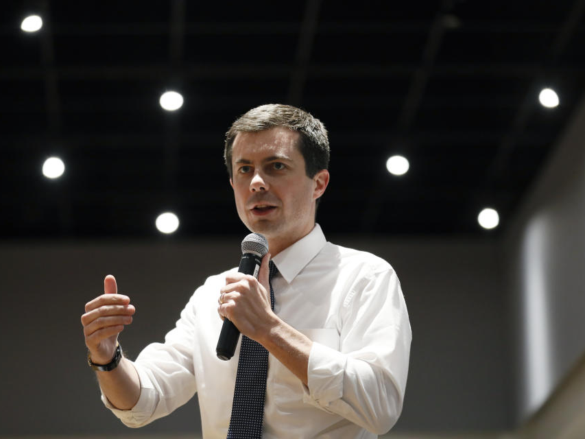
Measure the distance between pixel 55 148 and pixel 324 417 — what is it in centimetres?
1518

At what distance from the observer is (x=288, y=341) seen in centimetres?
413

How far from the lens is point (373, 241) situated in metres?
23.6

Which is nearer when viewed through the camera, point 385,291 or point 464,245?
point 385,291

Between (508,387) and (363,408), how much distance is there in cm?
1890

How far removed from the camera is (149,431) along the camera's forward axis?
72.1ft

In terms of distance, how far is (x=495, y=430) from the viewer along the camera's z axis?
22.6 m

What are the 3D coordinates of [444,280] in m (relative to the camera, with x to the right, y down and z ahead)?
(2.00, 0.81, 23.57)

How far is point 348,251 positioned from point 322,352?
990 mm

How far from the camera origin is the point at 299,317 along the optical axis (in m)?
4.74

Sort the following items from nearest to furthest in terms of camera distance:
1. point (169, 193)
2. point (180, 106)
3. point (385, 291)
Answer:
point (385, 291) < point (180, 106) < point (169, 193)

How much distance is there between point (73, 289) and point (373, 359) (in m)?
19.0

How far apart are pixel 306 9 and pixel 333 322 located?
1080 centimetres

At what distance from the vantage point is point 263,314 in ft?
13.6

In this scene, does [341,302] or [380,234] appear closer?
[341,302]

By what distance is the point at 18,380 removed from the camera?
875 inches

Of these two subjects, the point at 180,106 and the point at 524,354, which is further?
the point at 524,354

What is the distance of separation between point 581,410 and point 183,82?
495cm

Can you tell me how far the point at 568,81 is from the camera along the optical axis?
17282mm

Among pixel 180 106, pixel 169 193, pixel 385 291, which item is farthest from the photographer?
pixel 169 193

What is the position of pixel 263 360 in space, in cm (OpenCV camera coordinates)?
(-8, 36, 458)

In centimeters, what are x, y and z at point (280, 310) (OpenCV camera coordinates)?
(-3, 25, 480)

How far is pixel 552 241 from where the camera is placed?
18860mm
